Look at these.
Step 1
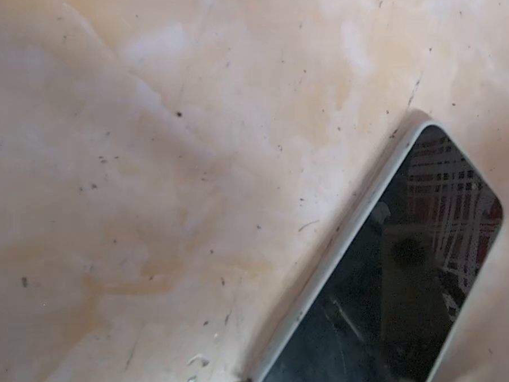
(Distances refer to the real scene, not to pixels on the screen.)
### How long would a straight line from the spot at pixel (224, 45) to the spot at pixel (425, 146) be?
10.1 cm

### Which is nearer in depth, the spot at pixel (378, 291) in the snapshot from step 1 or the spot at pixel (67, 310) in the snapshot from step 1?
the spot at pixel (67, 310) in the snapshot from step 1

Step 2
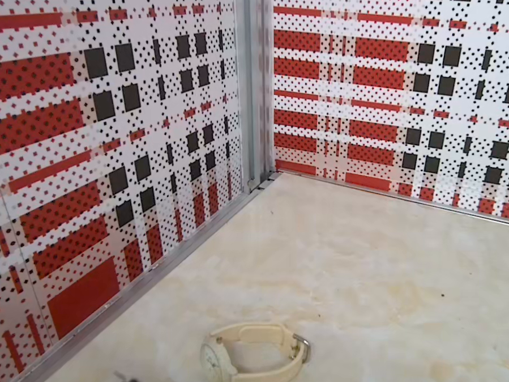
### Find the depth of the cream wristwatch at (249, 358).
28.2 cm

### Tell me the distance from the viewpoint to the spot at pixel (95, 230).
38.7 cm

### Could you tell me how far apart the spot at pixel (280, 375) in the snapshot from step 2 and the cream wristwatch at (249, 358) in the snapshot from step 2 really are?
3.3 cm

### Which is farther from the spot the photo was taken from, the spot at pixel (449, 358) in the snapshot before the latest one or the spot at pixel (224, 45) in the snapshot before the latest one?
the spot at pixel (449, 358) in the snapshot before the latest one

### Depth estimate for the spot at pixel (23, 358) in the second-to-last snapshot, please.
13.3 cm

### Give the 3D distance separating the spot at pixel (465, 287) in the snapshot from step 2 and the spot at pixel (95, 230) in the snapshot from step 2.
34.6 cm

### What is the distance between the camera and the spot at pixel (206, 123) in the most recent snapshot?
49.5 cm

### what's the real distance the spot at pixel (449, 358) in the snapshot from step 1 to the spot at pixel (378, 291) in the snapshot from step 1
6.5 cm

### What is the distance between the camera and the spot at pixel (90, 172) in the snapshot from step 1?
14.1 cm

